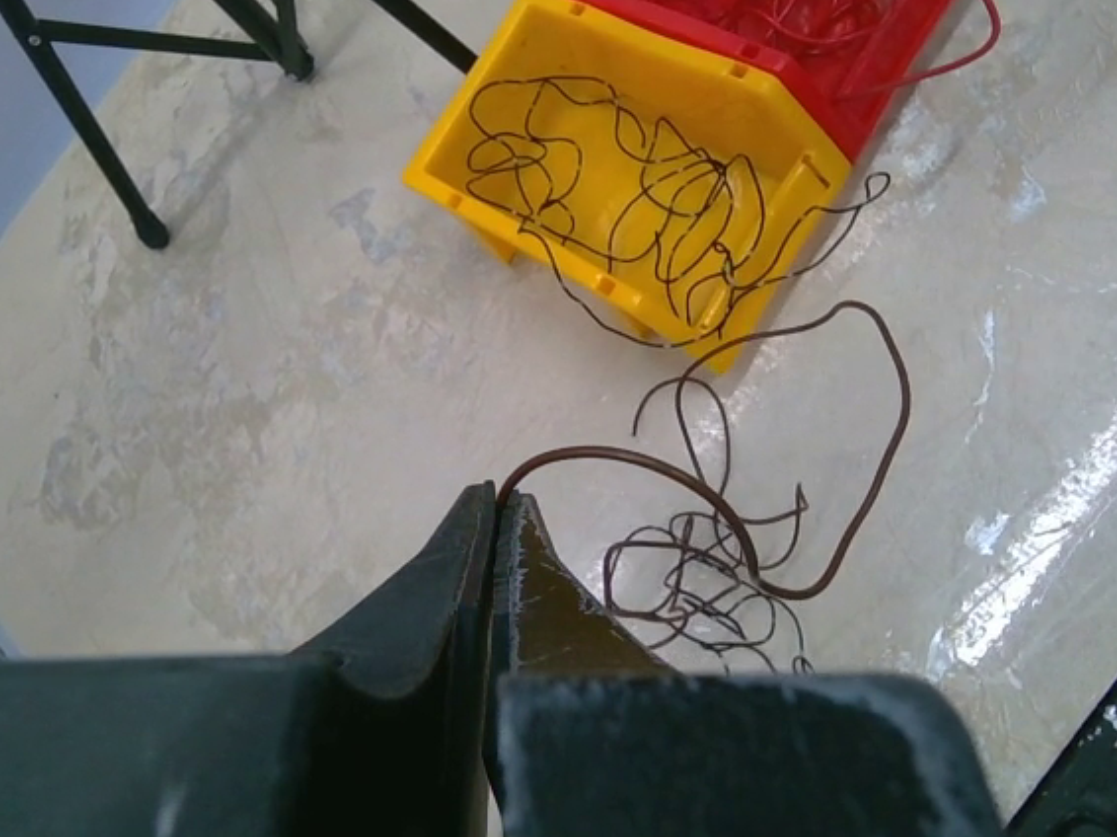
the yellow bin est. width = 12.0 centimeters
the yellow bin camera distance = 42.1 centimeters
